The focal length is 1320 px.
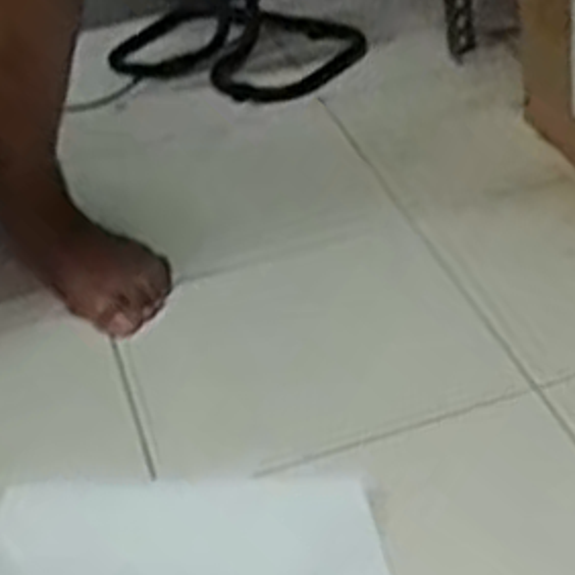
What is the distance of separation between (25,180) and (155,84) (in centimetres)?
48.1

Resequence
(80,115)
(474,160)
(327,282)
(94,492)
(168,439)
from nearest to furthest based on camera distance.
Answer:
(94,492) → (168,439) → (327,282) → (474,160) → (80,115)

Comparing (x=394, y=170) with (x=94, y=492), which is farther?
(x=394, y=170)

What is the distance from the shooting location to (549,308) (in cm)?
111.5

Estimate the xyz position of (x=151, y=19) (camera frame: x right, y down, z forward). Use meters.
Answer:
(-0.171, -0.342, 1.734)

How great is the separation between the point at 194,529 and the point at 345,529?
106 millimetres

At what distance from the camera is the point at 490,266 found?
1.19 meters

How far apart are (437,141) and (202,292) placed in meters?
0.34

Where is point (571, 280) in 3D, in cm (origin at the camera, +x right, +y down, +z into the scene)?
(25.0, -0.7, 114.6)

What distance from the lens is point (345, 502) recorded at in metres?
0.94

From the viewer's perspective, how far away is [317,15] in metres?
1.73

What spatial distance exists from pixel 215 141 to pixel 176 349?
0.49m

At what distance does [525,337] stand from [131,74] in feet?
2.71

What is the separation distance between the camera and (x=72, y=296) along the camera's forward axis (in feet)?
3.93

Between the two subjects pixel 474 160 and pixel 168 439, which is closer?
pixel 168 439

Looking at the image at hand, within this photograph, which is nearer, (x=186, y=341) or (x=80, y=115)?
(x=186, y=341)

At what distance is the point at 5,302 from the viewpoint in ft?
4.22

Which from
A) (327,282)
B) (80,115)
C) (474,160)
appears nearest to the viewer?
(327,282)

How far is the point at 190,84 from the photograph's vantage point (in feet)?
5.53

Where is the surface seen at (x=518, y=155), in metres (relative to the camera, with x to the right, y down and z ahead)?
(0.240, -0.137, 1.362)

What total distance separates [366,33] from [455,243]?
0.55 m

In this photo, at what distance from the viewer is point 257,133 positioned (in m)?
1.59

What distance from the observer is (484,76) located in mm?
1555
